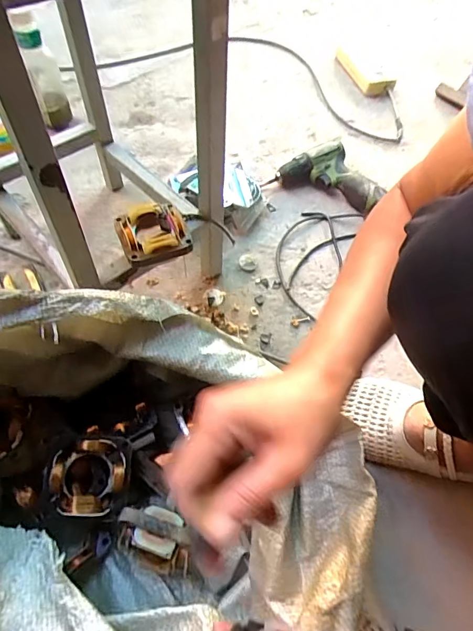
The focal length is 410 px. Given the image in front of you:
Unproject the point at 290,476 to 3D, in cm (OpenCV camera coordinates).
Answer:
(3.0, 9.0, 23.1)

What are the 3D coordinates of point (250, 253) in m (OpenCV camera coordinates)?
(0.023, -0.104, 0.699)

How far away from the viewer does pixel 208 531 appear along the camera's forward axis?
0.716 feet

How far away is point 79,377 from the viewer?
1.439 ft

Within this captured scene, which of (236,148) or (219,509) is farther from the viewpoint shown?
(236,148)

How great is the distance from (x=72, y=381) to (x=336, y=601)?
31.8 cm

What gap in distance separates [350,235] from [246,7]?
0.844m

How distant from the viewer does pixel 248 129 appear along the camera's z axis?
878 mm

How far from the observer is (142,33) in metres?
0.971

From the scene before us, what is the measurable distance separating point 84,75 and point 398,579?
29.95 inches

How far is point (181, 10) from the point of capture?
926 mm

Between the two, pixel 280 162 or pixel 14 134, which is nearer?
pixel 14 134

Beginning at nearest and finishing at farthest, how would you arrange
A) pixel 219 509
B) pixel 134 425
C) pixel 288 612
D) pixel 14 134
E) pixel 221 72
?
pixel 219 509 < pixel 14 134 < pixel 288 612 < pixel 221 72 < pixel 134 425

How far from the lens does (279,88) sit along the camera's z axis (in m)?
0.969

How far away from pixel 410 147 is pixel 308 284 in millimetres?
464

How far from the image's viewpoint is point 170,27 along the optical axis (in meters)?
0.973

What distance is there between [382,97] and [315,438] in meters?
0.990

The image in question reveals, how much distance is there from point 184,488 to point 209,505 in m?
0.016

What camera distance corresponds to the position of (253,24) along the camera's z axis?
110.7 cm

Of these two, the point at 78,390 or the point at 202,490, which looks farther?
the point at 78,390

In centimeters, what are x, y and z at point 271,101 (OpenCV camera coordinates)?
(8.1, -48.7, 94.3)

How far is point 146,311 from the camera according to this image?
42.7 centimetres

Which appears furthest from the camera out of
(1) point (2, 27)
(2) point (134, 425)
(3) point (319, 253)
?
(3) point (319, 253)
